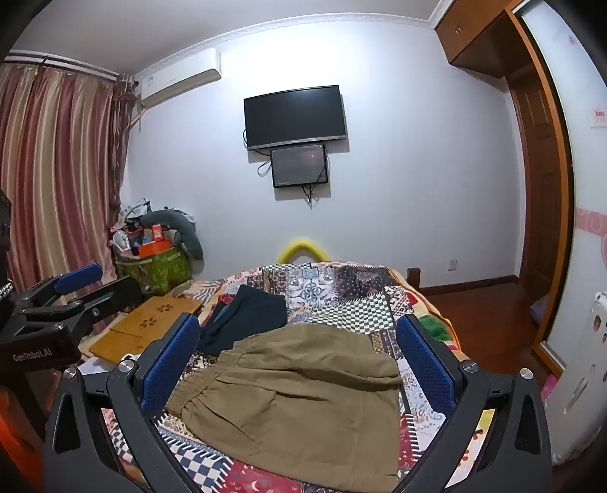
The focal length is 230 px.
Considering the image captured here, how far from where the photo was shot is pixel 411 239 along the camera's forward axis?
1680 mm

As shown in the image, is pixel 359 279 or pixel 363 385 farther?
pixel 359 279

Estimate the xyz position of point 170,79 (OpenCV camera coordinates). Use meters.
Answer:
(-1.112, -1.519, 1.425)

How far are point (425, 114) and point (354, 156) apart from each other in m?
0.720

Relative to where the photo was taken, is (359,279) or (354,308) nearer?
(354,308)

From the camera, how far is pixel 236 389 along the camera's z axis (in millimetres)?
320

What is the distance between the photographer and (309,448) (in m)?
0.231

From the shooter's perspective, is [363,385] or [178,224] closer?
[363,385]

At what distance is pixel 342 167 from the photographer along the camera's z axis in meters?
1.607

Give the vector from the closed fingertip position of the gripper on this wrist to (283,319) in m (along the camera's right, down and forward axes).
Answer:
(-0.043, 0.186, 0.615)

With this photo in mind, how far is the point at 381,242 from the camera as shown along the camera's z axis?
1.717 m

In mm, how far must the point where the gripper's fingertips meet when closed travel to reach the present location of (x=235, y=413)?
254

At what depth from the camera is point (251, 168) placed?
1.693m

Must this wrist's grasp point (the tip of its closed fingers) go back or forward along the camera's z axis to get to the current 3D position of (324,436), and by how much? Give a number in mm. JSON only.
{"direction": "forward", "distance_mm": 125}

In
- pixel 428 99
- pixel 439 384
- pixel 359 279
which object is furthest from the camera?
pixel 428 99

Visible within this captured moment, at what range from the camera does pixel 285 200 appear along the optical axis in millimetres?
1725

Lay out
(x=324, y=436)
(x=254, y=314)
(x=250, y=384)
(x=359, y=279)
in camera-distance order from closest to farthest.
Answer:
(x=324, y=436), (x=250, y=384), (x=254, y=314), (x=359, y=279)

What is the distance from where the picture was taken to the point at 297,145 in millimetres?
1549

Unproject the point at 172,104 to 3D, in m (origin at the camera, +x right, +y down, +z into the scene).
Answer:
(-1.140, -1.347, 1.614)

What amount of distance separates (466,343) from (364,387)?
48.52 inches

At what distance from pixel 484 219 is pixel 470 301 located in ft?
2.350

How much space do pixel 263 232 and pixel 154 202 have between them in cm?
111.3

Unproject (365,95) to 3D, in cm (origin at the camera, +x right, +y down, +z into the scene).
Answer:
(51.6, -118.0, 142.8)

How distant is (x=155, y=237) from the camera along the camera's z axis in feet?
5.093

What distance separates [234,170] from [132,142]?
1.263 metres

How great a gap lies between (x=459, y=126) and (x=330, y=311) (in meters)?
1.841

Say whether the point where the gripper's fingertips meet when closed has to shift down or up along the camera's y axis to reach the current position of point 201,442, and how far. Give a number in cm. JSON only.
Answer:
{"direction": "down", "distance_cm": 22.1}
